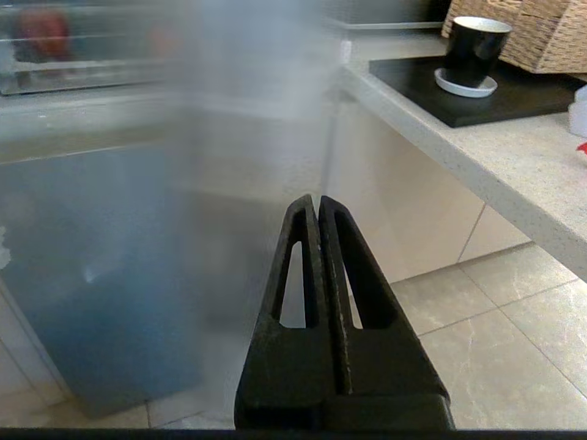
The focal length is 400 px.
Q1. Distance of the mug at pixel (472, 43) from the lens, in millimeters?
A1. 596 mm

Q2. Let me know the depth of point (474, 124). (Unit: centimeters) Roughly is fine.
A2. 56 cm

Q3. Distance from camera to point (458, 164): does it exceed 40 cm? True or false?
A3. True

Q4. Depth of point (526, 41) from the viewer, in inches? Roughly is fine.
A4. 27 in

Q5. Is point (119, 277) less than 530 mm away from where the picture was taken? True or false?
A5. False

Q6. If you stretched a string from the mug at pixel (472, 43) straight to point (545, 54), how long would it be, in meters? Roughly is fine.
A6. 0.18 m

